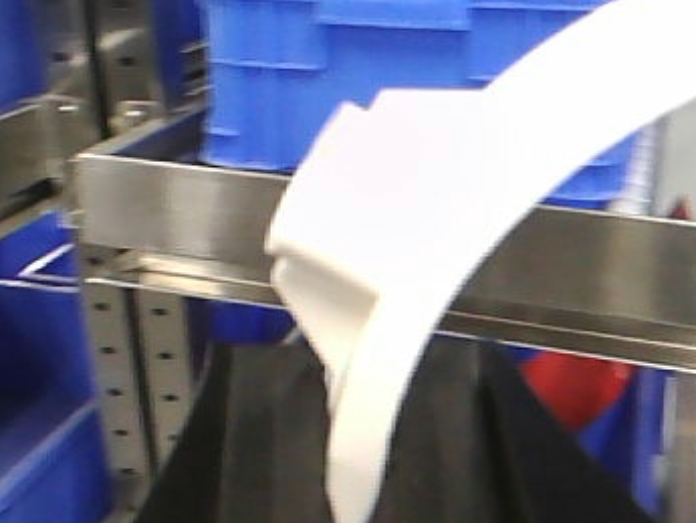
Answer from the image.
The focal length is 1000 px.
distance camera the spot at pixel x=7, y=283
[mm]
Somewhere near 1473 millimetres.
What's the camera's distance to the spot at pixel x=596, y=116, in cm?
About 9.7 centimetres.
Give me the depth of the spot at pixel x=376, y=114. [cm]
11.1 centimetres.
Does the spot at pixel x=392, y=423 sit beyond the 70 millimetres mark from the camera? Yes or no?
yes
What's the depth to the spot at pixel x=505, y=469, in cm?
9.0 centimetres.
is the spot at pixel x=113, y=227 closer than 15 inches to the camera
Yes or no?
no
